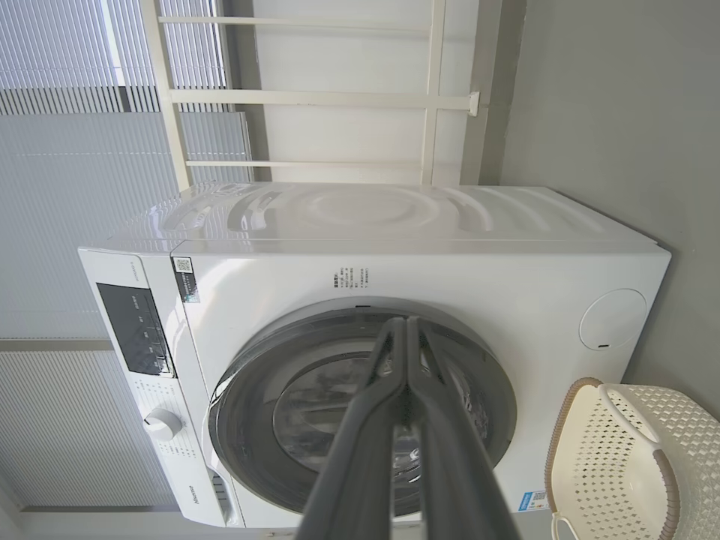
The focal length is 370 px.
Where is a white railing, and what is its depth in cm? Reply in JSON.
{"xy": [430, 102], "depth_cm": 112.9}
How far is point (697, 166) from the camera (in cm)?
48.4
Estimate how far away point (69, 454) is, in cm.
172.5
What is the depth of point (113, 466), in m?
1.782
